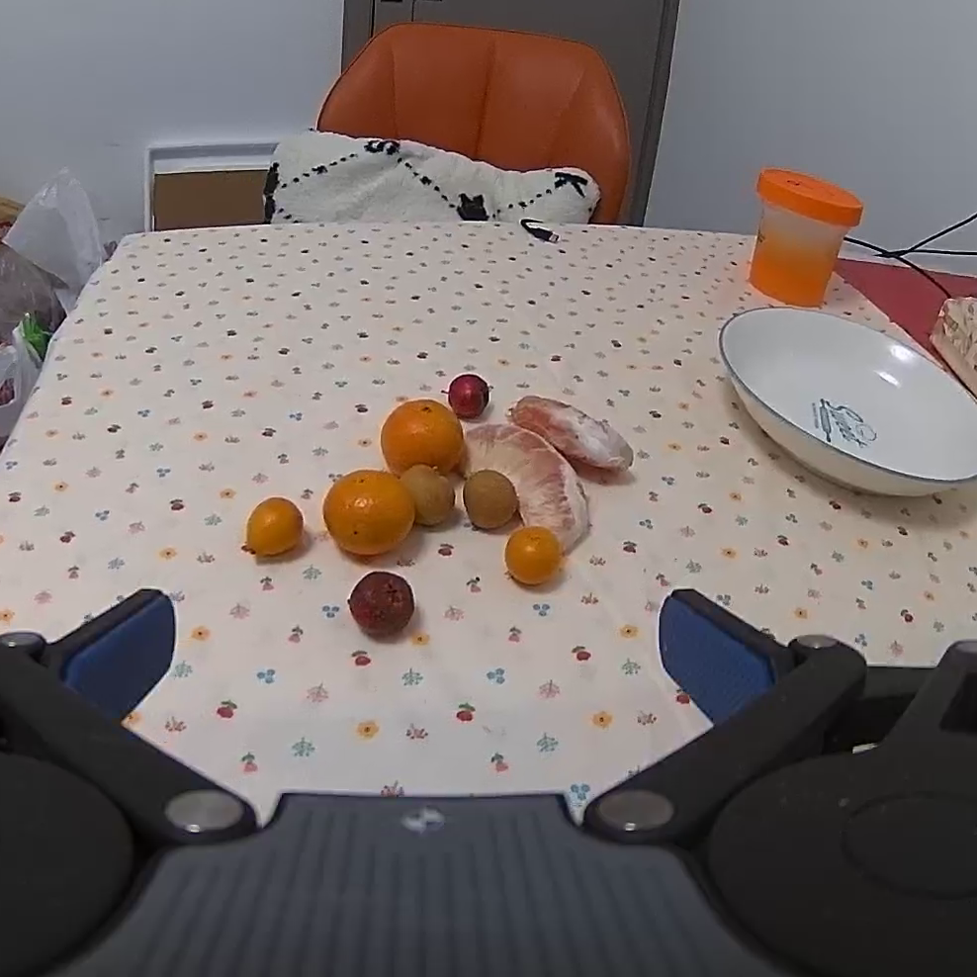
**How far would I have to move to get from the big orange at pixel (370, 512) to the white plate at pixel (837, 392) in a straight line? [centimetres]**
35.5 cm

**Width of the big orange at pixel (370, 512) please. [centimetres]**
3.8 cm

**distance camera the orange-lidded jar
[centimetres]**
55.8 cm

**The wrinkled dark-purple round fruit at pixel (381, 601) — depth? [centimetres]**
27.9 cm

**Does a 6 cm opening suffice to grasp the wrinkled dark-purple round fruit at pixel (381, 601) across its width? True or false?**
True

**Is the white plate nearer the camera than the big orange at pixel (370, 512), or is it the reverse?**
The big orange

